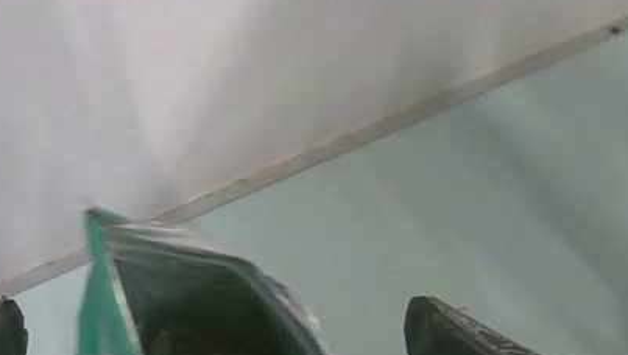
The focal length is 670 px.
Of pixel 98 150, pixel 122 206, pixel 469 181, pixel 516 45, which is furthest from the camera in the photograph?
pixel 516 45

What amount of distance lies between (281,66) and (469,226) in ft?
0.834

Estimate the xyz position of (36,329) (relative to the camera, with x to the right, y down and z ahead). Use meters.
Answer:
(-0.286, 0.156, 0.649)

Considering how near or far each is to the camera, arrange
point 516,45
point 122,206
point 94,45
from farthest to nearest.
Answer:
point 516,45 → point 122,206 → point 94,45

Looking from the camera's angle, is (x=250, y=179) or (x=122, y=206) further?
(x=250, y=179)

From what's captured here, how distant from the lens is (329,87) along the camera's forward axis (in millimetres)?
731

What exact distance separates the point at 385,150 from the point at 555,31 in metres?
0.261

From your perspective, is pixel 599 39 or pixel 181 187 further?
pixel 599 39

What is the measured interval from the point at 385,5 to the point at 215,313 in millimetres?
423

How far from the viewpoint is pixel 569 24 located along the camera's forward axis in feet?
2.835

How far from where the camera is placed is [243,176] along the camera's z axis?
0.766 metres

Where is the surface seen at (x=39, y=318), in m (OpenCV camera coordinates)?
(-0.286, 0.147, 0.658)

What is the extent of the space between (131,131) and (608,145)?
1.674 ft

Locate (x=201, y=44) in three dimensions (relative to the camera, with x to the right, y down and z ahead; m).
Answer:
(-0.102, -0.119, 0.603)

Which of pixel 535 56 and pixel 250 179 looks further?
pixel 535 56

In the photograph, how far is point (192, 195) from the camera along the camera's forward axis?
74.7 cm

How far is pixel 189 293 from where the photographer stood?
338 millimetres

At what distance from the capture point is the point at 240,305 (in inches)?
13.15

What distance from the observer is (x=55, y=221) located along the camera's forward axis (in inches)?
26.27

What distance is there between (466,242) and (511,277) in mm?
56

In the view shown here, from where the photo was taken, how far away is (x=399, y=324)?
0.652 metres

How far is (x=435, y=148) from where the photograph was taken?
0.782m

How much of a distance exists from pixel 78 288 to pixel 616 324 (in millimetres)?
526
